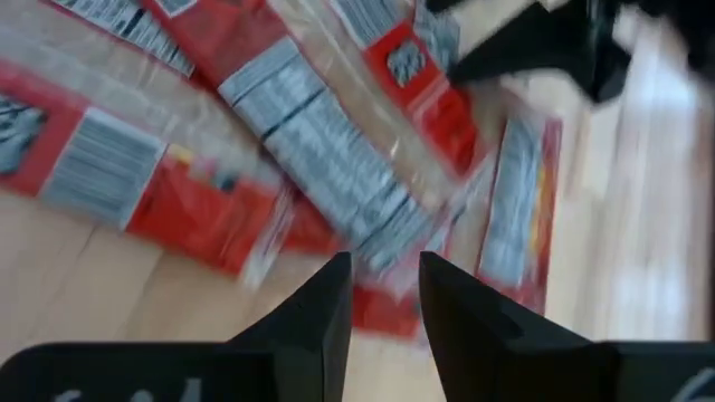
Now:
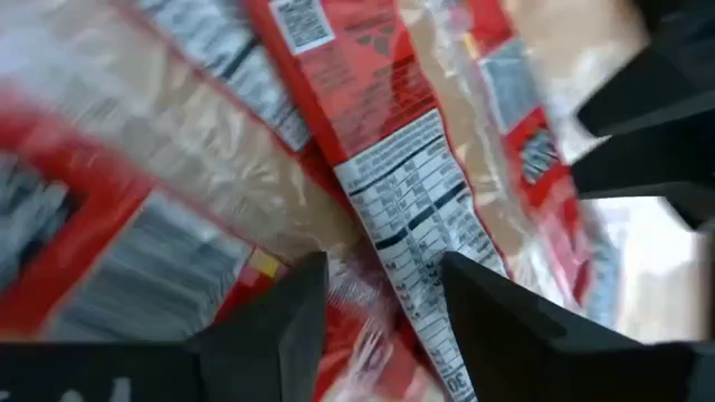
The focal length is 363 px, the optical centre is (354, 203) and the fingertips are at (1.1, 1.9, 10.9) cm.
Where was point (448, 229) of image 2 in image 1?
[318, 122]
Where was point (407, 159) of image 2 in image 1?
[271, 74]
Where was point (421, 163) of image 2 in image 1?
[285, 76]
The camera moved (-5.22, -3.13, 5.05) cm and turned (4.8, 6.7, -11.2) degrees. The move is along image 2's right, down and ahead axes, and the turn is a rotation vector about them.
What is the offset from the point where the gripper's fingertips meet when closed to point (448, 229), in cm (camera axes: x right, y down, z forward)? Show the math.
In image 1: (318, 122)
Lens distortion: small
Corrected for the turn = (318, 122) rotated by (-4.8, -6.7, 11.2) degrees = (289, 143)
Parallax in x = 289 - 448 = -159 px
Pixels from centre = 289 - 354 = -65 px
Depth = (focal length * move right - pixels from centre * move ahead) / parallax = (363 * (-5.22) - (-65) * 5.05) / (-159) = (-1894.86 - (-328.25)) / (-159) = -1566.61 / (-159) = 9.9 cm
Right of the camera = (x - centre x) * depth / focal length = (448 - 354) * 9.9 / 363 = 2.6 cm
Down from the camera = (y - centre y) * depth / focal length = (229 - 203) * 9.9 / 363 = 0.7 cm
Offset = (right, down, depth) - fingertips = (2.6, 0.7, 9.9) - (1.1, 1.9, 10.9) = (1.5, -1.2, -1.0) cm
If I closed now, would that point be between the fingertips? maybe
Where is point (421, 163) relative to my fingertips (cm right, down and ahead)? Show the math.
In image 1: (285, 76)
Lens distortion: small
Corrected for the turn = (285, 76) rotated by (-4.8, -6.7, 11.2) degrees = (266, 91)
Parallax in x = 266 - 421 = -155 px
Pixels from centre = 266 - 354 = -88 px
Depth = (focal length * move right - pixels from centre * move ahead) / parallax = (363 * (-5.22) - (-88) * 5.05) / (-155) = (-1894.86 - (-444.4)) / (-155) = -1450.46 / (-155) = 9.4 cm
Right of the camera = (x - centre x) * depth / focal length = (421 - 354) * 9.4 / 363 = 1.7 cm
Down from the camera = (y - centre y) * depth / focal length = (163 - 203) * 9.4 / 363 = -1.0 cm
Offset = (right, down, depth) - fingertips = (1.7, -1.0, 9.4) - (1.1, 1.9, 10.9) = (0.6, -2.9, -1.5) cm
If I closed now, would that point be between the fingertips? no
